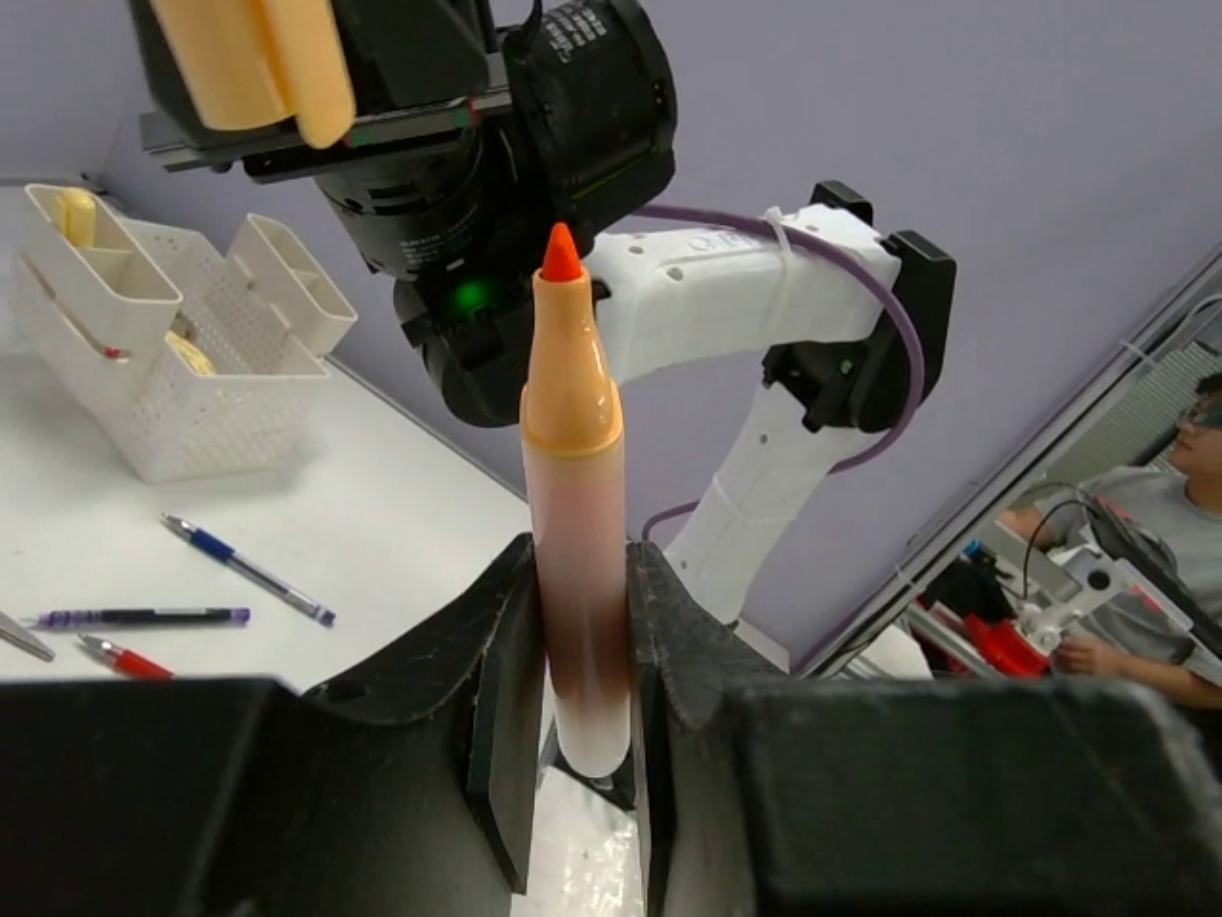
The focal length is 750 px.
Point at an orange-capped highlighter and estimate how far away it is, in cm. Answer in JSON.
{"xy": [569, 396], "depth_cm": 9.4}
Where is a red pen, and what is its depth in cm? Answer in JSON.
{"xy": [111, 654], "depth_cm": 41.5}
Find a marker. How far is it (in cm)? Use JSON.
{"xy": [180, 526], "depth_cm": 51.7}
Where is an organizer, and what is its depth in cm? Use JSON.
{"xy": [256, 306], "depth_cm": 62.2}
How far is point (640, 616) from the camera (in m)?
0.100
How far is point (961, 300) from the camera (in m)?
0.766
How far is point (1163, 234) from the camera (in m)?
0.717
